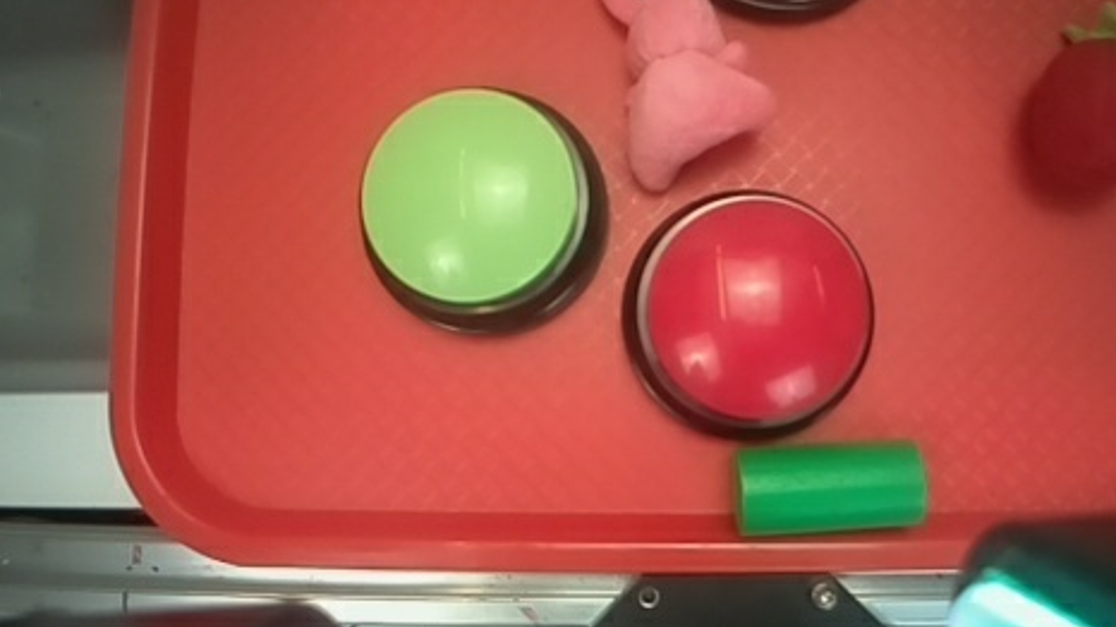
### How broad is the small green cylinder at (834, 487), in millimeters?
29 millimeters

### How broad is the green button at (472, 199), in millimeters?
72 millimeters

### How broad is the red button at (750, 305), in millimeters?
78 millimeters

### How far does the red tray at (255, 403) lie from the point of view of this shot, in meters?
0.278 meters

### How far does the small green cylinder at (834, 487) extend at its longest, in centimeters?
6.4 centimeters

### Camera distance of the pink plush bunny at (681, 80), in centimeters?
24.7 centimeters

